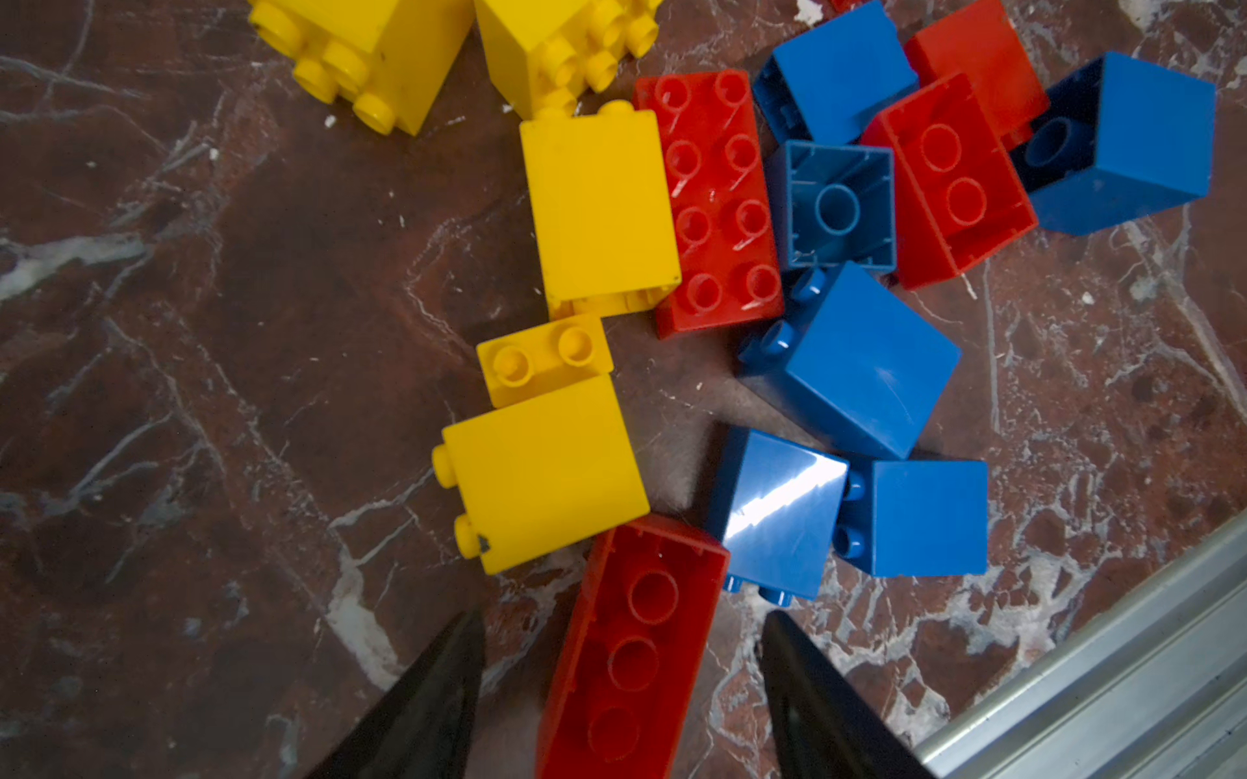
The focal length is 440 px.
If the picture were rotated 270 degrees clockwise, would the blue lego at (x=842, y=71) appear below or above the yellow lego at (x=539, y=461)?
Above

If the blue lego at (x=842, y=71) were pushed straight away from the yellow lego at (x=539, y=461), which way would it move from the camera's view, right or left?
Right

